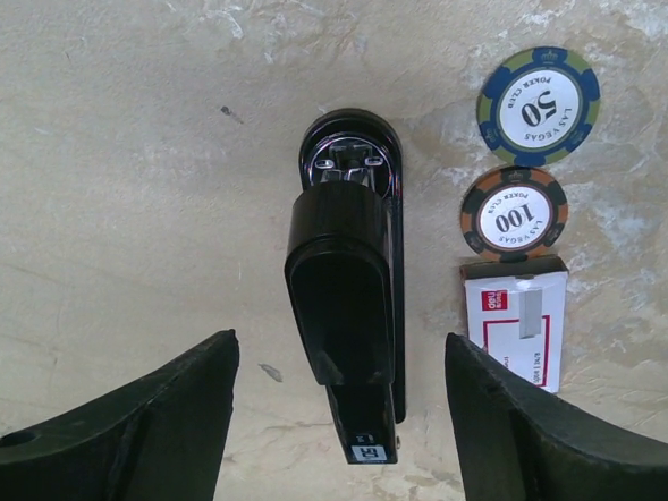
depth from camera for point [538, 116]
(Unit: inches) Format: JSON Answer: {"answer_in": 6.3}
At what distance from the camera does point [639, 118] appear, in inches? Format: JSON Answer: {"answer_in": 6.3}
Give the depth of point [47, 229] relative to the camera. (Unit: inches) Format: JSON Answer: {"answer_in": 8.2}
